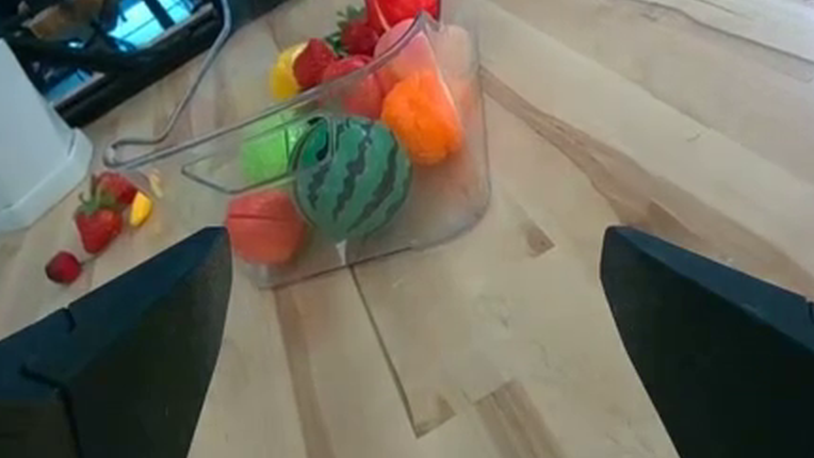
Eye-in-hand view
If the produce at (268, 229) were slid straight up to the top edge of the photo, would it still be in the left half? yes
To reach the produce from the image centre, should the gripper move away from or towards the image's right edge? away from
